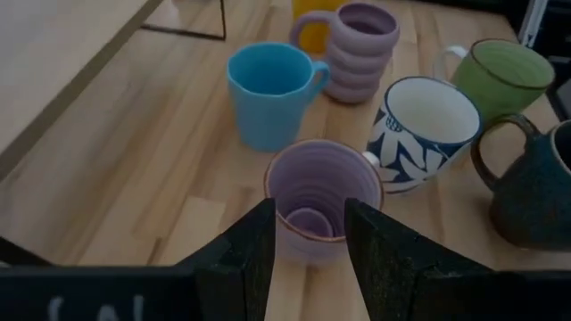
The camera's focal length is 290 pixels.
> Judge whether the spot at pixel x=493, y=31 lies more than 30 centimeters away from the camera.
Yes.
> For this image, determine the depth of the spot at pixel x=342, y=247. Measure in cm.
20.7 centimeters.
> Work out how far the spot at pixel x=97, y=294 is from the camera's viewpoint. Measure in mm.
34 millimeters.
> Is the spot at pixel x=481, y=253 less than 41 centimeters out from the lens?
Yes.
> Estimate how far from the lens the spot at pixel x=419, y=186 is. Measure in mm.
304 millimeters.
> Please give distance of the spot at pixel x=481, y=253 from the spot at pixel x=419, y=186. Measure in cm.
9.3 centimeters.
